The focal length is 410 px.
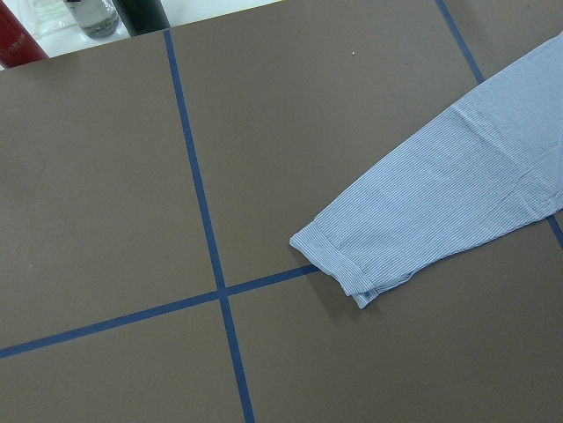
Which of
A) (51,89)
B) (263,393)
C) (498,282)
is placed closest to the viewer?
(263,393)

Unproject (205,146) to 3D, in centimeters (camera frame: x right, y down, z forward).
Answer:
(-10.0, -8.8, 53.5)

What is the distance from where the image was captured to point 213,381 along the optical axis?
1.452 feet

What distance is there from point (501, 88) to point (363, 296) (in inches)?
13.51

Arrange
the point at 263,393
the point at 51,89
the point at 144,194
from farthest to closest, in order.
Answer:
the point at 51,89, the point at 144,194, the point at 263,393

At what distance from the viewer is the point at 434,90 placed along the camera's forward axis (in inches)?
21.69

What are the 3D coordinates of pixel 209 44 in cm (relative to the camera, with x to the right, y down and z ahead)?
(-10.4, -24.3, 58.8)

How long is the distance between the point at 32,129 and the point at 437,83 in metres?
0.553

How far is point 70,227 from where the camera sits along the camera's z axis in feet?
1.656

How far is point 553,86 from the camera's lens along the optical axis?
54.5 cm

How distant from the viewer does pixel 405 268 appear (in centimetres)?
46.7

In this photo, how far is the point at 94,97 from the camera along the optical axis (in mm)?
565

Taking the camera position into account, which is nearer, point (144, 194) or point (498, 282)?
point (498, 282)

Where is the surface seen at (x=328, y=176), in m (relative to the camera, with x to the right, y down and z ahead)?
(0.059, -0.047, 0.516)

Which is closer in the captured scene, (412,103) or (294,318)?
(294,318)

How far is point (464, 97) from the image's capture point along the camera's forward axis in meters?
0.544

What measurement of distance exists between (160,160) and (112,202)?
0.079 meters

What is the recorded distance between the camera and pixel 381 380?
0.437 meters

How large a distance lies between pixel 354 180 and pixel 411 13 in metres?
0.279

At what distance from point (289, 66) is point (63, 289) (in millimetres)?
408

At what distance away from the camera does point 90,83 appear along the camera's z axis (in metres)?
0.573

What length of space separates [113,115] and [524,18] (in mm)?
596

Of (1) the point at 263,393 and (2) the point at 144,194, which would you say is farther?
(2) the point at 144,194
